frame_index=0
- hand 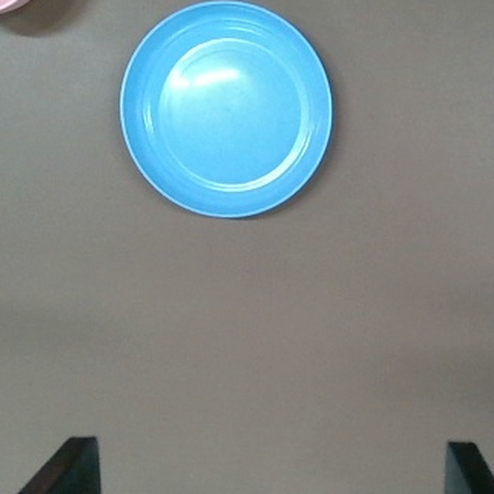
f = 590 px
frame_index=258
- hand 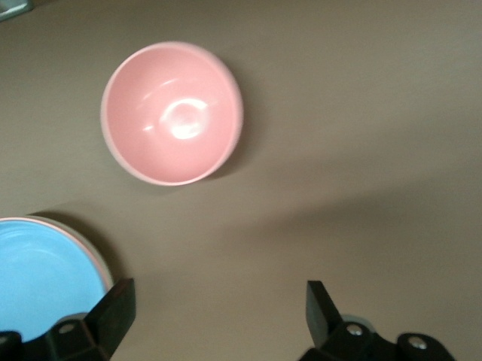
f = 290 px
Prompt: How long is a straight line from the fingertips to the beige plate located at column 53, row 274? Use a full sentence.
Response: The distance from the fingertips to the beige plate located at column 53, row 274 is 11.7 inches.

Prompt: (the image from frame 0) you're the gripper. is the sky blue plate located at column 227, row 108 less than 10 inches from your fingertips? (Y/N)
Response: N

